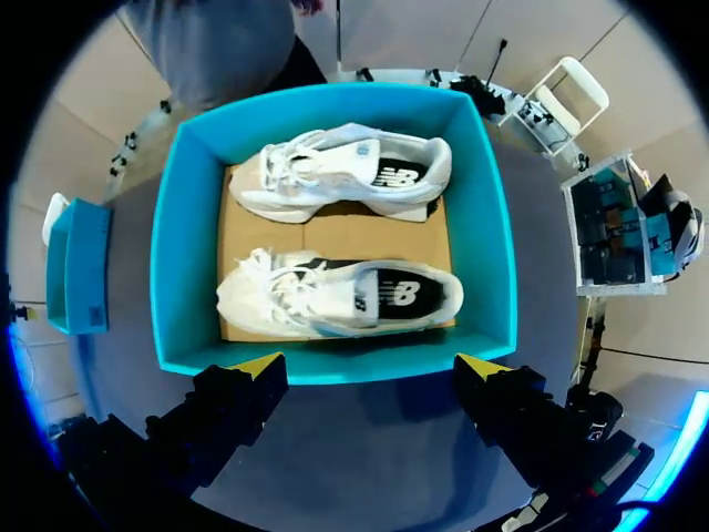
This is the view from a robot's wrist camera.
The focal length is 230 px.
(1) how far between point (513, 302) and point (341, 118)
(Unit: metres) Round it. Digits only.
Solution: 0.29
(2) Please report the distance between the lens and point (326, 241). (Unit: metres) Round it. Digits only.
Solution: 0.32
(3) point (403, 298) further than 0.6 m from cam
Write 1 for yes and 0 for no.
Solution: 0
